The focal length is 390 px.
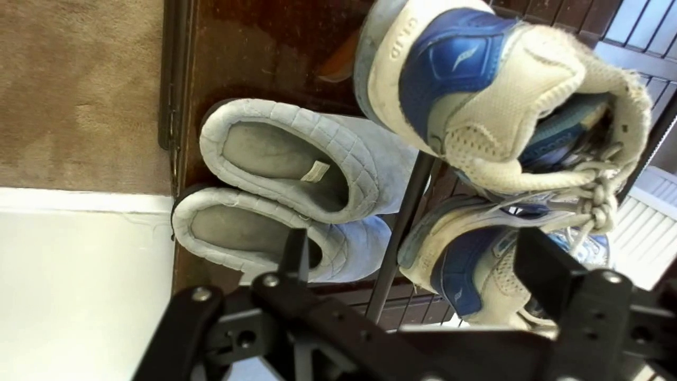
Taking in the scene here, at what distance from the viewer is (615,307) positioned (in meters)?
0.094

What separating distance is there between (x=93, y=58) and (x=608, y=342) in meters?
1.166

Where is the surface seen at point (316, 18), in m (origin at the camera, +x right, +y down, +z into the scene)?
(-0.023, -0.160, 0.354)

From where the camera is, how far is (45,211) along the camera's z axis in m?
1.029

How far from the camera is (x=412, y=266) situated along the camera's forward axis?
0.328 meters

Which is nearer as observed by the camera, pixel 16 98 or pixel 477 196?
pixel 477 196

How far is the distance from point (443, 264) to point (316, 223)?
0.476ft

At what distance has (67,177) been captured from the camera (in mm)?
1078

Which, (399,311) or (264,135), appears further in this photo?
(399,311)

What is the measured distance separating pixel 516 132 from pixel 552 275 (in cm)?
8.2

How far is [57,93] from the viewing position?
97.1 centimetres

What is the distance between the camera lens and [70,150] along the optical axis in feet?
3.436

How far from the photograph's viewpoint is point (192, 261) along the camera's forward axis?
0.439 metres

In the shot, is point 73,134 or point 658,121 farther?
point 73,134

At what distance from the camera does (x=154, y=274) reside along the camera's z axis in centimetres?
95.2

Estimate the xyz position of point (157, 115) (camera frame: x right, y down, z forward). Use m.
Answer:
(-0.514, -0.217, 1.084)

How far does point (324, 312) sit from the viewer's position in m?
0.093

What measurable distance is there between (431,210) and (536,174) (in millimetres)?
108

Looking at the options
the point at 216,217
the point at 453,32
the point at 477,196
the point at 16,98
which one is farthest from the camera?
the point at 16,98

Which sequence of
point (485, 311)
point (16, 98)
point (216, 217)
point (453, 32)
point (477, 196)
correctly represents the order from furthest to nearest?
point (16, 98)
point (216, 217)
point (477, 196)
point (485, 311)
point (453, 32)

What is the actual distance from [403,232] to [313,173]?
12.6 cm

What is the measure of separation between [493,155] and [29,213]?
3.945 feet

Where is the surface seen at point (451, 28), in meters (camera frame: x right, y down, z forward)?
(0.057, -0.086, 0.202)
